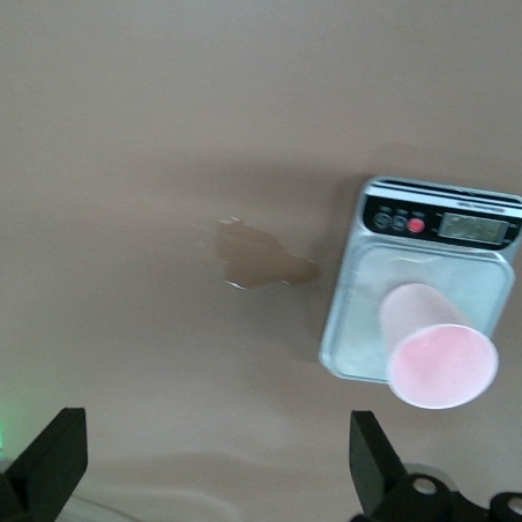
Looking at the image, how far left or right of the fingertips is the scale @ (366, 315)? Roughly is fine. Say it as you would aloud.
One hundred eighteen millimetres right
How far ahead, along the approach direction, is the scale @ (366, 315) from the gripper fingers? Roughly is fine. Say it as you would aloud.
Two hundred forty-three millimetres
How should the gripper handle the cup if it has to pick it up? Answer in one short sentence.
Grip it gently around the sides and keep it upright, in case there is anything inside.
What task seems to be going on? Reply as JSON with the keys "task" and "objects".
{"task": "probably weighing a cup", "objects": ["cup", "digital scale"]}
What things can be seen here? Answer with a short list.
digital scale, pinkish-white cup, small puddle, black gripper fingers
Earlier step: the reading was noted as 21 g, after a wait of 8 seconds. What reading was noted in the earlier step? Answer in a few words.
21 g
